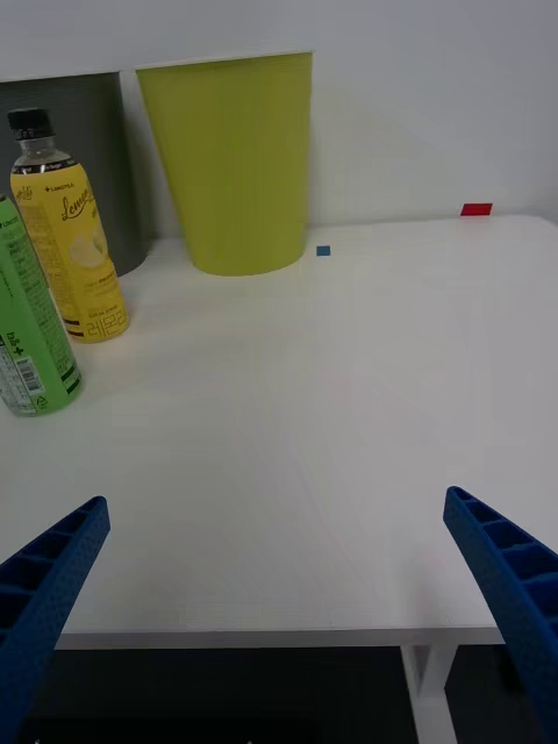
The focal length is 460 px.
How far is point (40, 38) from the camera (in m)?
0.580
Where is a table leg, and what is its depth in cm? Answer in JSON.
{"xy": [427, 675], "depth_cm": 90.5}
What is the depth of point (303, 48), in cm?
58.0
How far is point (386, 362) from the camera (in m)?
0.398
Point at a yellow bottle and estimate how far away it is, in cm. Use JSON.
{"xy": [57, 202], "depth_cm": 38.4}
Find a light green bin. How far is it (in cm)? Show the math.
Position in the image: (235, 156)
Edge pixels: (224, 61), (244, 273)
Apparent size = √((244 - 224)² + (273 - 61)²) = 213 px
Physical size ≈ 22.4 cm
Depth = focal length × physical size / apparent size = 460 × 22.4 / 213 = 48.4 cm
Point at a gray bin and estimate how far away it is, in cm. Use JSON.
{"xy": [90, 120], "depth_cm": 49.7}
